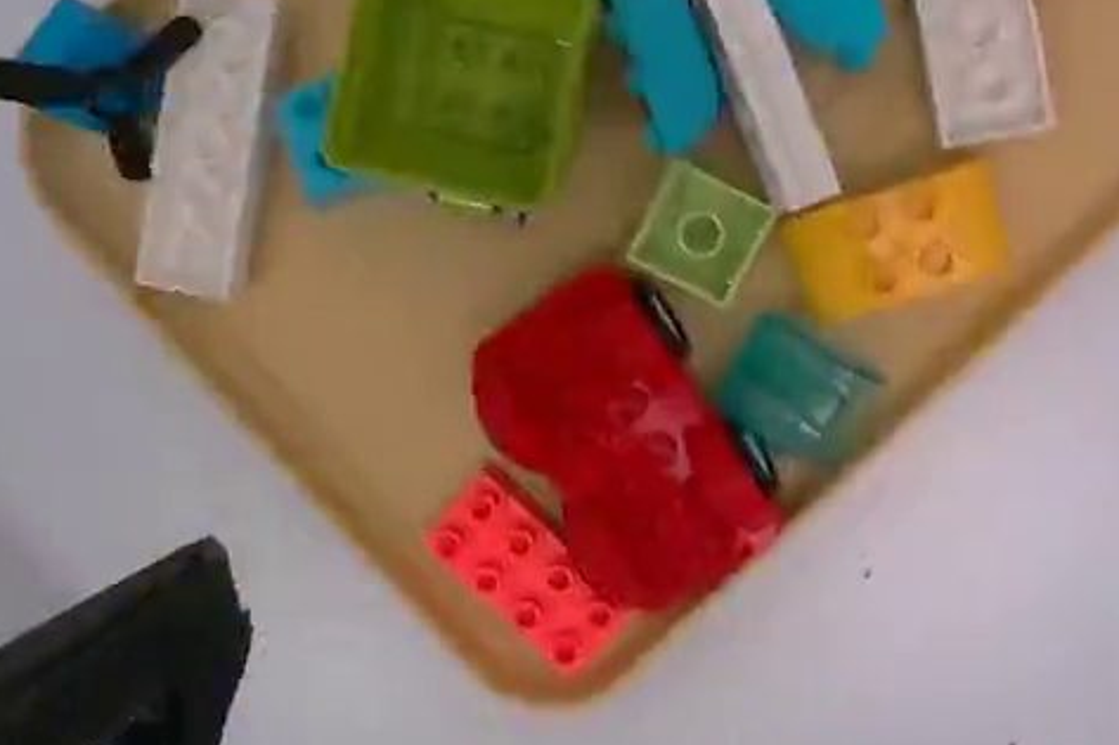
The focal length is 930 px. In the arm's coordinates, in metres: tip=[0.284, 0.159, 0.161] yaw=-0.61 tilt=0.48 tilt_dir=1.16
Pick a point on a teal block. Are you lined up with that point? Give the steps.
Teal block: at (798, 389)
Spot straight below the gripper: (753, 380)
Offset right in the picture ≈ 0.014 m
Offset up in the picture ≈ -0.002 m
Picture right, in the arm's axes = (cos(yaw), sin(yaw)) = (cos(-0.61), sin(-0.61)) = (0.820, -0.573)
Picture up, in the arm's axes = (-sin(yaw), cos(yaw)) = (0.573, 0.820)
Move = offset right × picture right + offset up × picture up = 0.014 × (0.820, -0.573) + (-0.002) × (0.573, 0.820) = (0.010, -0.010) m
New position = tip + move = (0.284, 0.159) + (0.010, -0.010) = (0.294, 0.149) m
Distance to move = √(0.010² + (-0.010)²) = 0.014 m
Lined up (within 0.02 m)? 0.014 < 0.02, so yes
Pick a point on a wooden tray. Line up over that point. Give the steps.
Wooden tray: at (363, 363)
Spot straight below the gripper: (753, 380)
Offset right in the picture ≈ -0.124 m
Offset up in the picture ≈ 0.003 m
Picture right, in the arm's axes = (cos(yaw), sin(yaw)) = (cos(-0.61), sin(-0.61)) = (0.820, -0.573)
Picture up, in the arm's axes = (-sin(yaw), cos(yaw)) = (0.573, 0.820)
Move = offset right × picture right + offset up × picture up = -0.124 × (0.820, -0.573) + 0.003 × (0.573, 0.820) = (-0.100, 0.074) m
New position = tip + move = (0.284, 0.159) + (-0.100, 0.074) = (0.184, 0.233) m
Distance to move = √((-0.100)² + 0.074²) = 0.124 m
Lined up to begin with (within 0.02 m)? 0.124 ≥ 0.02, so no
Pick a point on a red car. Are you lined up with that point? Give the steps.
Red car: at (623, 433)
Spot straight below the gripper: (753, 380)
Offset right in the picture ≈ -0.035 m
Offset up in the picture ≈ -0.014 m
Picture right, in the arm's axes = (cos(yaw), sin(yaw)) = (cos(-0.61), sin(-0.61)) = (0.820, -0.573)
Picture up, in the arm's axes = (-sin(yaw), cos(yaw)) = (0.573, 0.820)
Move = offset right × picture right + offset up × picture up = -0.035 × (0.820, -0.573) + (-0.014) × (0.573, 0.820) = (-0.037, 0.009) m
New position = tip + move = (0.284, 0.159) + (-0.037, 0.009) = (0.247, 0.168) m
Distance to move = √((-0.037)² + 0.009²) = 0.038 m
Lined up (within 0.02 m)? 0.038 ≥ 0.02, so no
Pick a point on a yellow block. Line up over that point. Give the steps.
Yellow block: at (902, 247)
Spot straight below the gripper: (753, 380)
Offset right in the picture ≈ 0.043 m
Offset up in the picture ≈ 0.038 m
Picture right, in the arm's axes = (cos(yaw), sin(yaw)) = (cos(-0.61), sin(-0.61)) = (0.820, -0.573)
Picture up, in the arm's axes = (-sin(yaw), cos(yaw)) = (0.573, 0.820)
Move = offset right × picture right + offset up × picture up = 0.043 × (0.820, -0.573) + 0.038 × (0.573, 0.820) = (0.057, 0.007) m
New position = tip + move = (0.284, 0.159) + (0.057, 0.007) = (0.341, 0.166) m
Distance to move = √(0.057² + 0.007²) = 0.057 m
Lined up to begin with (within 0.02 m)? 0.057 ≥ 0.02, so no
